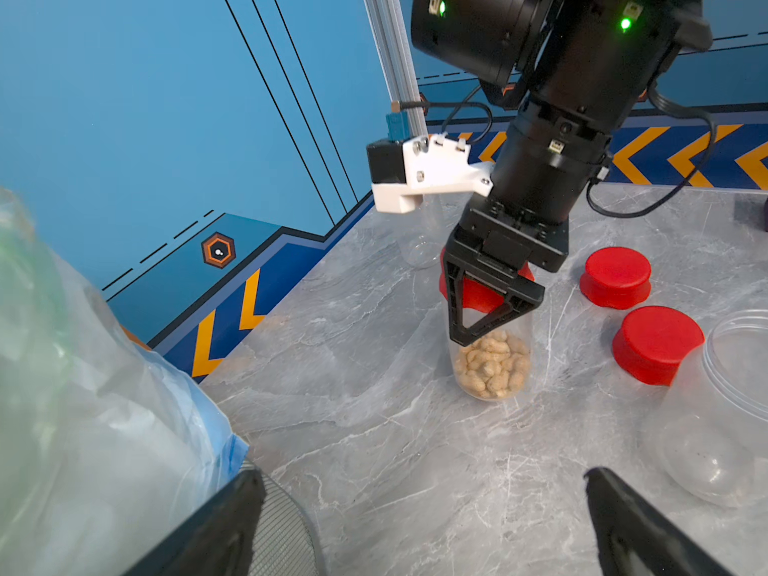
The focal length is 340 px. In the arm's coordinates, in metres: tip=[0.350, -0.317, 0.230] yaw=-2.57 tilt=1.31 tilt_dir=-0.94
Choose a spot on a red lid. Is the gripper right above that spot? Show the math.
Red lid: pixel (656, 337)
Spot straight below the gripper: below the picture
Offset right in the picture: about 0.175 m
Offset up in the picture: about 0.168 m
Picture right, in the arm's axes = (cos(yaw), sin(yaw)) = (cos(-2.57), sin(-2.57)) = (-0.841, -0.541)
Picture up, in the arm's axes = (-sin(yaw), cos(yaw)) = (0.541, -0.841)
Move = offset right * picture right + offset up * picture up = 0.175 * (-0.841, -0.541) + 0.168 * (0.541, -0.841) = (-0.056, -0.236) m
New position = tip + move = (0.350, -0.317) + (-0.056, -0.236) = (0.294, -0.553) m
Distance to move = sqrt((-0.056)^2 + (-0.236)^2) = 0.243 m
Lined up (within 0.02 m)? 0.243 >= 0.02, so no
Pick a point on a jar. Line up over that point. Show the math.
Jar: pixel (767, 387)
Spot straight below the gripper: below the picture
Offset right in the picture: about 0.162 m
Offset up in the picture: about 0.063 m
Picture right, in the arm's axes = (cos(yaw), sin(yaw)) = (cos(-2.57), sin(-2.57)) = (-0.841, -0.541)
Picture up, in the arm's axes = (-sin(yaw), cos(yaw)) = (0.541, -0.841)
Move = offset right * picture right + offset up * picture up = 0.162 * (-0.841, -0.541) + 0.063 * (0.541, -0.841) = (-0.102, -0.141) m
New position = tip + move = (0.350, -0.317) + (-0.102, -0.141) = (0.248, -0.458) m
Distance to move = sqrt((-0.102)^2 + (-0.141)^2) = 0.174 m
Lined up before the move (within 0.02 m)? 0.174 >= 0.02, so no
